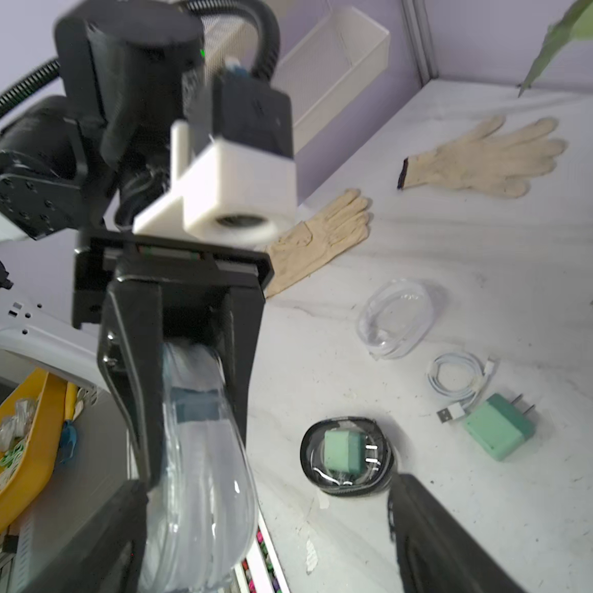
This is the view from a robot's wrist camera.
To get the mint plug near (497, 433) farther from the gripper, should someone slide it right or left in the camera image?
Answer: right
Suppose a fan blew on the mint plug near (497, 433) from the side that faces away from the centre of the picture. Which way would it get pushed, left or right?
Answer: left
Would moving the gripper right in the camera's view bring it closer to the teal plug near (344, 451)?
Answer: yes
